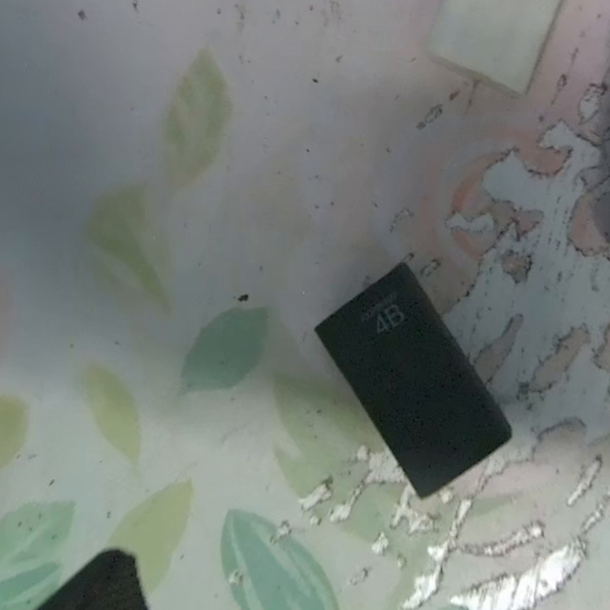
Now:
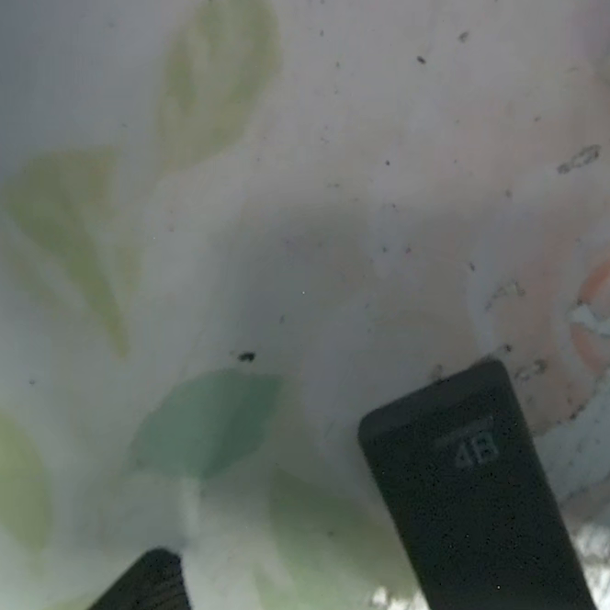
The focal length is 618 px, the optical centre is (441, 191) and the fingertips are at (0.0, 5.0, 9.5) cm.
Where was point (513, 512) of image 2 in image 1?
[426, 357]
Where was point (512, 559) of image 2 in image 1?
[434, 392]
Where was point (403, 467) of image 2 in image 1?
[344, 340]
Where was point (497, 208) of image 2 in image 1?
[383, 162]
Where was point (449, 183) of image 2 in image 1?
[349, 153]
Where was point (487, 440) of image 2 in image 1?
[395, 309]
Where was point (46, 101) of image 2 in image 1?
[100, 164]
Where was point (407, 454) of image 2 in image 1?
[344, 331]
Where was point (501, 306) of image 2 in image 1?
[400, 227]
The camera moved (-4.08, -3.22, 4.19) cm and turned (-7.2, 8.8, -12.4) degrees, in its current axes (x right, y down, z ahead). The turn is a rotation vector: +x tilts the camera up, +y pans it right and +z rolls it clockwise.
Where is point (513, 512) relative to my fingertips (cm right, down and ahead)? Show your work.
Same point in image 1: (426, 357)
Lens distortion: small
With the camera's turn undone = (426, 357) rotated by (7.2, -8.8, 12.4) degrees = (305, 262)
Disparity in y = 262 - 512 = -250 px
Pixels from centre = 262 - 191 = 71 px
Depth = (focal length × move down - pixels from centre × move ahead) / disparity = (618 × (-3.22) - 71 × 4.19) / (-250) = (-1989.96 - 297.49) / (-250) = -2287.45 / (-250) = 9.1 cm
Right of the camera ≈ 1.1 cm
Down from the camera ≈ 4.4 cm
Offset = (right, down, depth) - fingertips = (1.1, 4.4, 9.1) - (0.0, 5.0, 9.5) = (1.1, -0.6, -0.4) cm
Would closing now pinch that exact spot? yes
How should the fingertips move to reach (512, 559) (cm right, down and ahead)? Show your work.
Same point in image 1: (434, 392)
Lens distortion: small
With the camera's turn undone = (434, 392) rotated by (7.2, -8.8, 12.4) degrees = (306, 296)
Disparity in y = 296 - 559 = -263 px
Pixels from centre = 296 - 191 = 105 px
Depth = (focal length × move down - pixels from centre × move ahead) / disparity = (618 × (-3.22) - 105 × 4.19) / (-263) = (-1989.96 - 439.95) / (-263) = -2429.91 / (-263) = 9.2 cm
Right of the camera ≈ 1.1 cm
Down from the camera ≈ 5.1 cm
Offset = (right, down, depth) - fingertips = (1.1, 5.1, 9.2) - (0.0, 5.0, 9.5) = (1.1, 0.1, -0.3) cm
Would closing now pinch that exact spot? yes
